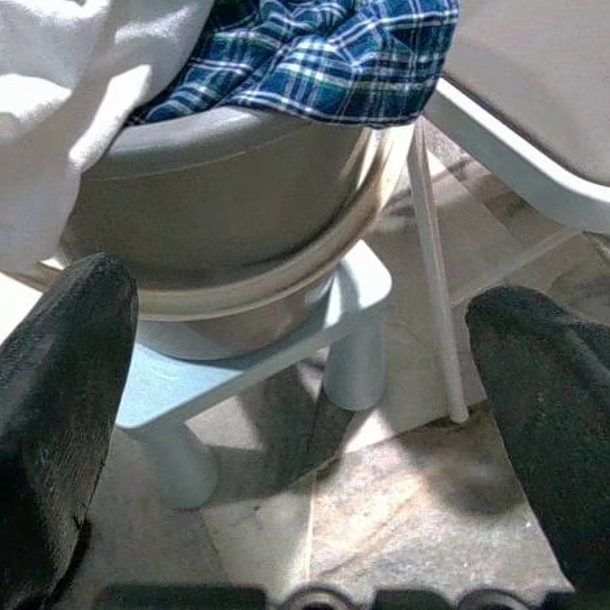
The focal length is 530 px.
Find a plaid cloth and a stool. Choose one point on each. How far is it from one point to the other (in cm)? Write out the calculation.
Plaid cloth: pixel (349, 55), depth ≈ 19.8 cm
Stool: pixel (167, 389), depth ≈ 47.0 cm
Difference in the image plane ≈ 21.2 cm
Depth difference = 47.0 - 19.8 = 27.2 cm
Total distance = √(difference in the image plane² + depth difference²) = √(21.2² + 27.2²) = 34.5 cm
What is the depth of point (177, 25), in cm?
20.2
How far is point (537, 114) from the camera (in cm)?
43.0
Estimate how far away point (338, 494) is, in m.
0.689
